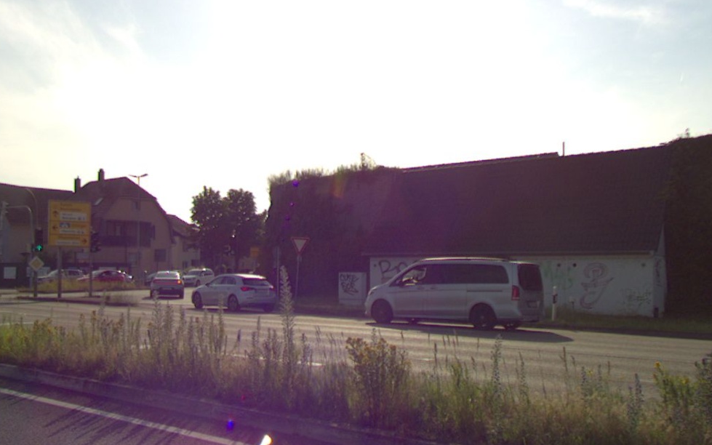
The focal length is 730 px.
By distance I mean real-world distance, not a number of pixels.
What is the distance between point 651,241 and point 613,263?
1.50 meters

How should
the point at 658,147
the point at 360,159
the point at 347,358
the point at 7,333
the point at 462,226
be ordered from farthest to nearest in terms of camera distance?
the point at 360,159
the point at 462,226
the point at 658,147
the point at 347,358
the point at 7,333

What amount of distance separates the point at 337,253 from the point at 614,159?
44.5 ft

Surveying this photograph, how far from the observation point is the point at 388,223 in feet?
113

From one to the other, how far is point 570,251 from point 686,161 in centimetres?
543

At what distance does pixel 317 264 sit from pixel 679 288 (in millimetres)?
16909

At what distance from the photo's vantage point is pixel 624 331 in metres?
20.6

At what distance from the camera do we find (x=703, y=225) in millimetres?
28190

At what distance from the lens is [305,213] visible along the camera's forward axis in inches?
1547

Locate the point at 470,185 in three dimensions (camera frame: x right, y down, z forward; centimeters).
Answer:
(506, -159, 3369)

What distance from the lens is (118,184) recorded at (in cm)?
7285

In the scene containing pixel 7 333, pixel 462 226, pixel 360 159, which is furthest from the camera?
pixel 360 159

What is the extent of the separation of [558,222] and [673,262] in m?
4.28

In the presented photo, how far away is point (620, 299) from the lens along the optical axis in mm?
27672

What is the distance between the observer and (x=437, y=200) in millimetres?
34057

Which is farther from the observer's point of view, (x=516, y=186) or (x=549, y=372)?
(x=516, y=186)

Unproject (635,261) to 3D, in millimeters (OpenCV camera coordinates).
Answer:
(9923, 1397, 27481)

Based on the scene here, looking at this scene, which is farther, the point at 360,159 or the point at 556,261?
the point at 360,159

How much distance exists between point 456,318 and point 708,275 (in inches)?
497

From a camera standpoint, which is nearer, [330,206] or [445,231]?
[445,231]

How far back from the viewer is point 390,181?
3674cm

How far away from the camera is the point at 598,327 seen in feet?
69.6

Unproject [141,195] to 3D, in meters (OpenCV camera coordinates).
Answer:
(-22.04, -2.72, 72.58)
